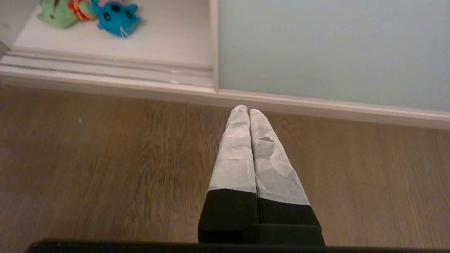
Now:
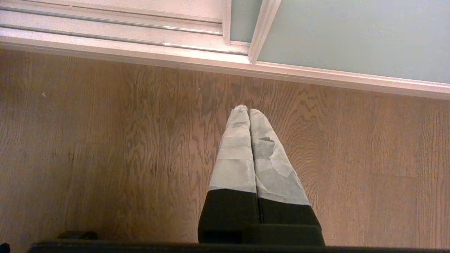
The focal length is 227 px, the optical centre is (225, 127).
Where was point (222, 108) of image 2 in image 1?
[220, 131]
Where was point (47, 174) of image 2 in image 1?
[68, 184]
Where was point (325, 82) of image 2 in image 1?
[298, 110]
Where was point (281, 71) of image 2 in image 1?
[264, 100]
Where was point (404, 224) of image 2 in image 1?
[387, 229]
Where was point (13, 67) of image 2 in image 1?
[61, 101]
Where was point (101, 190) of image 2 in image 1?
[114, 198]
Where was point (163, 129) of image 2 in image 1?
[173, 147]
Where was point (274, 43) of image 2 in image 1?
[255, 72]
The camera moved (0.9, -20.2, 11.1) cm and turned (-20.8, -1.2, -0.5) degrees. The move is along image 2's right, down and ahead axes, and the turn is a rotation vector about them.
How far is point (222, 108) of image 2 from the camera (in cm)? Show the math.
Same point in image 1: (220, 131)
Lens distortion: small
Without the rotation = (220, 131) rotated by (20.8, 1.2, 0.5) degrees = (225, 45)
Parallax in y = 45 - 108 = -63 px
Pixels from centre = 45 - 127 = -82 px
Depth = (focal length * move down - pixels from centre * move ahead) / parallax = (227 * (-20.2) - (-82) * 11.1) / (-63) = (-4585.4 - (-910.2)) / (-63) = -3675.2 / (-63) = 58.3 cm
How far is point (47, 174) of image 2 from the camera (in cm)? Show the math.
Same point in image 1: (68, 184)
Lens distortion: small
Without the rotation = (68, 184) rotated by (20.8, 1.2, 0.5) degrees = (78, 99)
Parallax in y = 99 - 174 = -75 px
Pixels from centre = 99 - 127 = -28 px
Depth = (focal length * move down - pixels from centre * move ahead) / parallax = (227 * (-20.2) - (-28) * 11.1) / (-75) = (-4585.4 - (-310.8)) / (-75) = -4274.6 / (-75) = 57.0 cm
